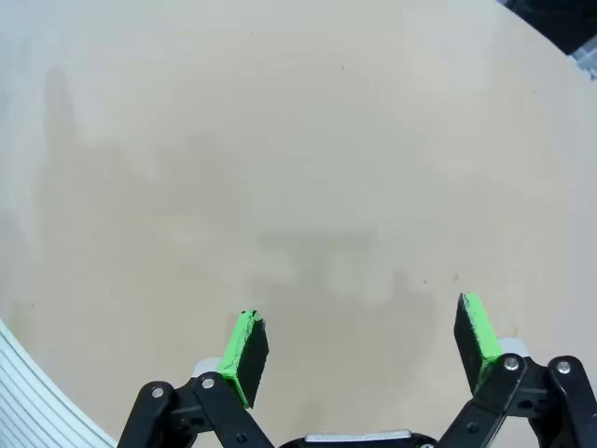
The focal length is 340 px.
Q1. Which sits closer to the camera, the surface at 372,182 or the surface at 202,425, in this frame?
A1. the surface at 202,425

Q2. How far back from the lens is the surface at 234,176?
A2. approximately 263 millimetres

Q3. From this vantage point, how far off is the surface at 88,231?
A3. approximately 258 millimetres

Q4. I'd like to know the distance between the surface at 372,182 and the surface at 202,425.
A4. approximately 214 millimetres

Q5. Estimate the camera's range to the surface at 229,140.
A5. approximately 268 millimetres

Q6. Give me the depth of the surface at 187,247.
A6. approximately 253 millimetres

